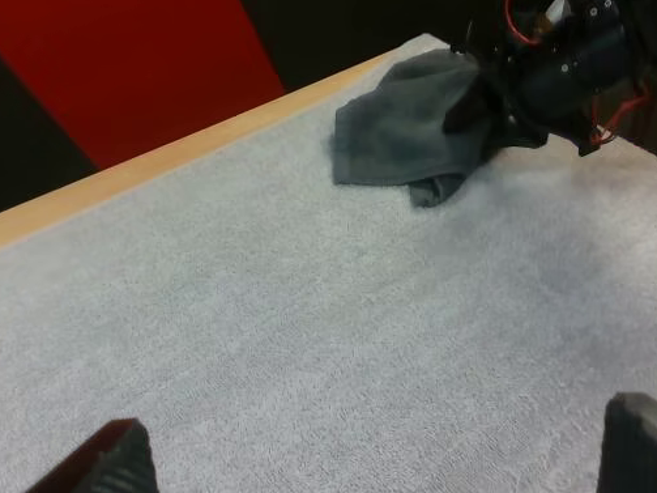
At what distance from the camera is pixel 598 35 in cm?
53.3

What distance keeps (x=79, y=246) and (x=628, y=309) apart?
420mm

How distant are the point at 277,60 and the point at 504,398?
2.195ft

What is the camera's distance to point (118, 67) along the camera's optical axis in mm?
922

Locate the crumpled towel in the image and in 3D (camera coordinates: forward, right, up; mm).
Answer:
(392,132), at (680, 54, 97)

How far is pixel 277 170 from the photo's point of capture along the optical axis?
2.283 feet

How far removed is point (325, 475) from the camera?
48.6 centimetres

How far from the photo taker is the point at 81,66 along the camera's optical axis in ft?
2.93

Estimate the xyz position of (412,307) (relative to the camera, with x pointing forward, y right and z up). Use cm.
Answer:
(58.6, 6.2, -4.5)

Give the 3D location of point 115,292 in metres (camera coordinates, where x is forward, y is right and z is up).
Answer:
(0.591, -0.157, -0.034)

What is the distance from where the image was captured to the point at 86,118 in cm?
93.9

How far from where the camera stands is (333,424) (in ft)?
1.68

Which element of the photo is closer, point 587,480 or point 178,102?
point 587,480

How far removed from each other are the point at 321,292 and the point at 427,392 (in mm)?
115

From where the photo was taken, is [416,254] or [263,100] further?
[263,100]

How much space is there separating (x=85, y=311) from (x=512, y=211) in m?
0.35

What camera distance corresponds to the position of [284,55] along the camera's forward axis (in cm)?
107.1

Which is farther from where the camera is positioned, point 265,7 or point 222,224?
point 265,7
